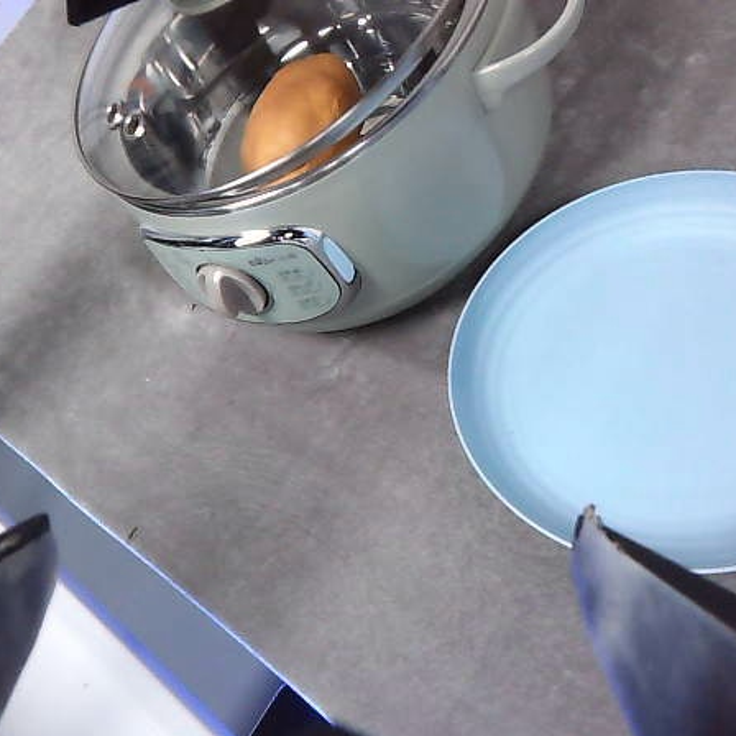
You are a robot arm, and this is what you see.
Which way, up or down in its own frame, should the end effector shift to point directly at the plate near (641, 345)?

down

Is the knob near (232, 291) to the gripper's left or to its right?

left

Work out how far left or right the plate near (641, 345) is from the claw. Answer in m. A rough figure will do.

right by 0.16 m

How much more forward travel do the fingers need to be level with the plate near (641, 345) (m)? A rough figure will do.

roughly 0.23 m

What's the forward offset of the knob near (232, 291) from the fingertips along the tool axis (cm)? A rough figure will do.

roughly 26 cm

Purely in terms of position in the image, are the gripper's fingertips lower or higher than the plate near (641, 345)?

lower

